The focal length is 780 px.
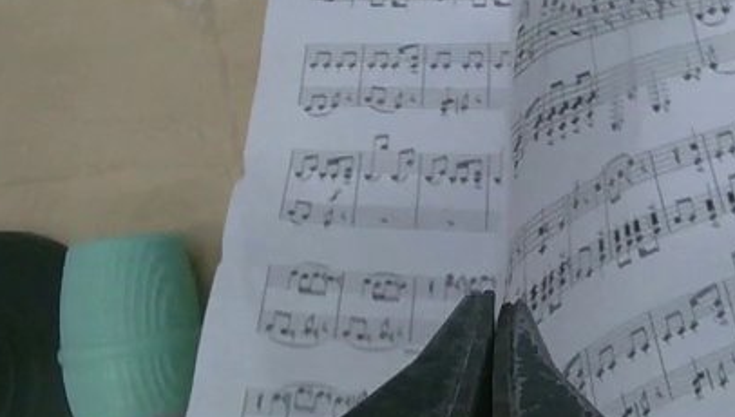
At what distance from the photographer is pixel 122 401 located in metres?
0.272

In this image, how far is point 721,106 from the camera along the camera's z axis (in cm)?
24.5

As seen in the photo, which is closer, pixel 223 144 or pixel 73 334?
pixel 73 334

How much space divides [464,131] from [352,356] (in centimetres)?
8.4

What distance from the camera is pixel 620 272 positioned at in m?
0.242

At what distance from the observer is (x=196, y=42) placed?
1.077 ft

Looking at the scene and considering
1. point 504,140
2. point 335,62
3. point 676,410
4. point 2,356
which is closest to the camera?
point 676,410

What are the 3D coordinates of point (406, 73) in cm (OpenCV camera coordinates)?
(1.5, -4.8, 27.9)

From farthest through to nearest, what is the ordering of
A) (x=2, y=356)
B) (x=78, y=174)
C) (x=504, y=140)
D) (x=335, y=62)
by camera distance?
1. (x=78, y=174)
2. (x=2, y=356)
3. (x=335, y=62)
4. (x=504, y=140)

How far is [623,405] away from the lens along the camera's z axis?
0.766 feet

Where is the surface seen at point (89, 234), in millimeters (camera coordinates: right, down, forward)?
(-105, 10, 334)

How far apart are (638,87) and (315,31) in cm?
12.2

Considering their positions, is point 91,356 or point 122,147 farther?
point 122,147

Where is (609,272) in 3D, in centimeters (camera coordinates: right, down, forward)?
(7.7, 2.1, 24.2)

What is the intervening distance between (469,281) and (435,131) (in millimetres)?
54

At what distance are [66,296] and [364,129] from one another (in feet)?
0.368

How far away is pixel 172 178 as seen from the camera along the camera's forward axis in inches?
12.78

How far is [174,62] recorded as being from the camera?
33.1 cm

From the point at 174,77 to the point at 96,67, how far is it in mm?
35

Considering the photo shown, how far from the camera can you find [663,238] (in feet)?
0.793

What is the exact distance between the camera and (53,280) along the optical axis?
31.8 cm

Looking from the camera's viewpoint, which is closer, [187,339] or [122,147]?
[187,339]

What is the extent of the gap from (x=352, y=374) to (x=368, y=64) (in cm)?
11.0
